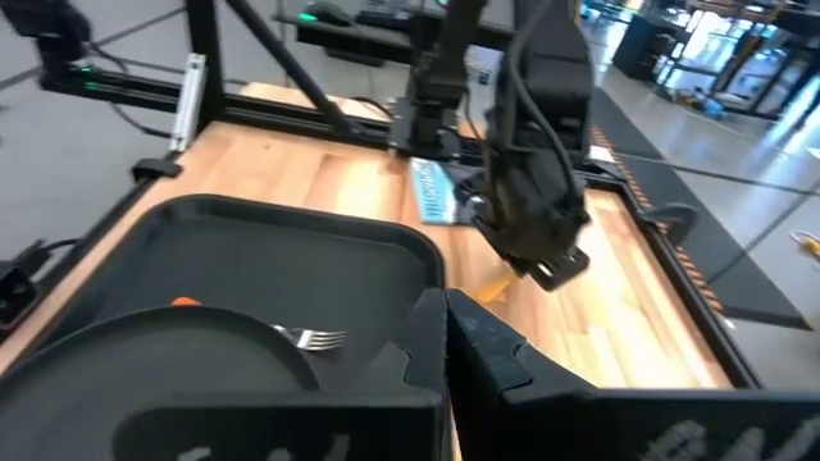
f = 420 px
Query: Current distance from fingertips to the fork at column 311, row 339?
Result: About 12.9 inches
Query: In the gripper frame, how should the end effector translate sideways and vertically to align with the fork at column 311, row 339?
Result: Left: 4.1 inches and down: 7.3 inches
